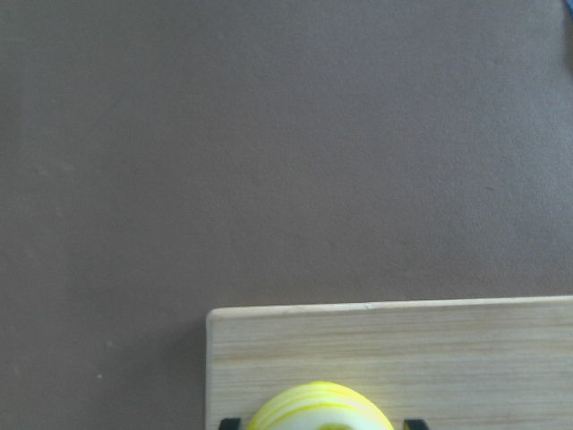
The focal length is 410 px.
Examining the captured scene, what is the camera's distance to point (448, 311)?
16.6 cm

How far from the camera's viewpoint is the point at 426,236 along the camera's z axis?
0.189 m

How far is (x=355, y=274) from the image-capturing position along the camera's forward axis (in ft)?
0.613

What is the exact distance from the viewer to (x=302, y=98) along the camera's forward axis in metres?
0.205

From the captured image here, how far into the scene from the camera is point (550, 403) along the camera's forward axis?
15.8cm

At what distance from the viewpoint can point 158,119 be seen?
8.15 inches

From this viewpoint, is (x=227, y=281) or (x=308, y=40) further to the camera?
(x=308, y=40)

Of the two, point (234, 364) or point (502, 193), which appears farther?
point (502, 193)

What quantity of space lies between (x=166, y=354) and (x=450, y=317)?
12.2 centimetres

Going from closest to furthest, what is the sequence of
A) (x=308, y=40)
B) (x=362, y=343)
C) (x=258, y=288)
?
1. (x=362, y=343)
2. (x=258, y=288)
3. (x=308, y=40)

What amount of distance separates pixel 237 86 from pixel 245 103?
0.40 inches

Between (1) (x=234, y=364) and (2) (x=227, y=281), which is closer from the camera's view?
(1) (x=234, y=364)

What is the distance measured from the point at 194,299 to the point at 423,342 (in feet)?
0.329

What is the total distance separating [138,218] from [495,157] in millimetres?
171

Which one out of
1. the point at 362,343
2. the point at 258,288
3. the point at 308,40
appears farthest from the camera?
the point at 308,40

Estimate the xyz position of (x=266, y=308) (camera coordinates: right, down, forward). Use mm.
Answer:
(-9, 40, 173)

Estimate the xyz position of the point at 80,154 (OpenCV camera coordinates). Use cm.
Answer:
(-10.3, -2.9, 20.5)

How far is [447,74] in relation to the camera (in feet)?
0.666

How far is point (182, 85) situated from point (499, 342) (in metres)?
0.185

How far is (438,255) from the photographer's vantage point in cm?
18.7

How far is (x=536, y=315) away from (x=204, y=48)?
19.5 centimetres

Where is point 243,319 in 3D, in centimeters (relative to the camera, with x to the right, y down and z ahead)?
(-1.8, 4.3, 17.0)

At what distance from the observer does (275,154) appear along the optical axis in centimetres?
20.0
